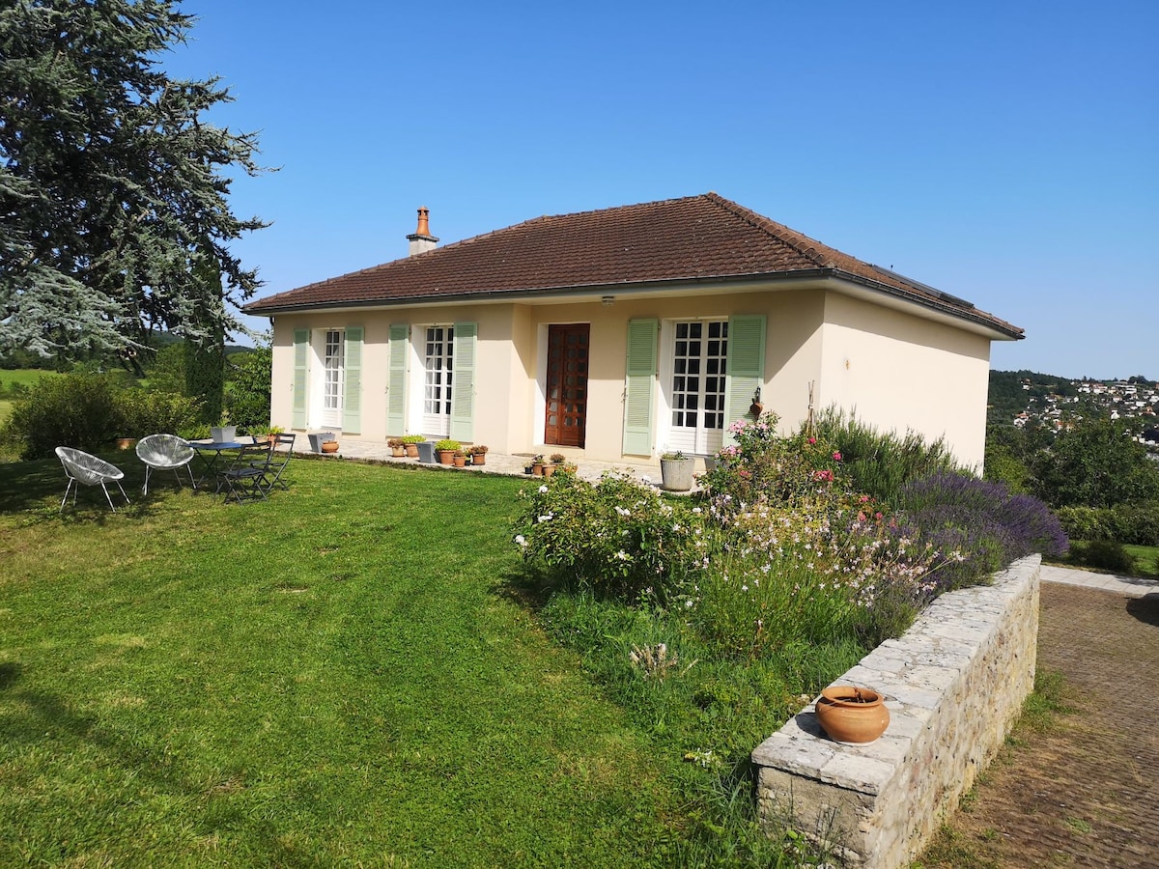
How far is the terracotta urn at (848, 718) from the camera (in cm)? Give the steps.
Edge pixels: (816, 714), (889, 714)
True size ~ 30.0 cm
Apparent size = 889 - 816 = 73 px
Focal length ~ 770 px
Depth = focal length * true size / apparent size = 770 * 30.0 / 73 = 316.4 cm
